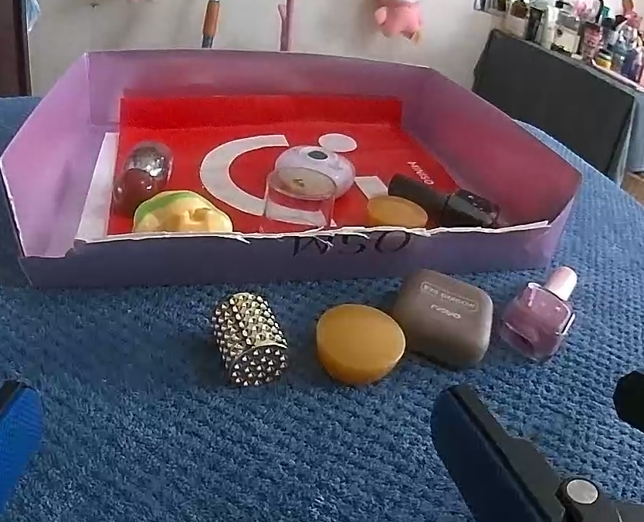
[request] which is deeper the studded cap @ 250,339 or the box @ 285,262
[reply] box
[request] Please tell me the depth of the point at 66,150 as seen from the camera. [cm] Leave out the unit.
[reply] 27.5
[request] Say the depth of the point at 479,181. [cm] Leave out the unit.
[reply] 36.1
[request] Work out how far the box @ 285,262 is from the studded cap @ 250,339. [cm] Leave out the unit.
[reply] 5.5
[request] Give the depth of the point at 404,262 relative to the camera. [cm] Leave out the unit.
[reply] 24.7
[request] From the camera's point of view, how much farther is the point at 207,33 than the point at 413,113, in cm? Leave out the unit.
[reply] 68.8
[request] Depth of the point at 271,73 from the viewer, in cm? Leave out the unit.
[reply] 38.2
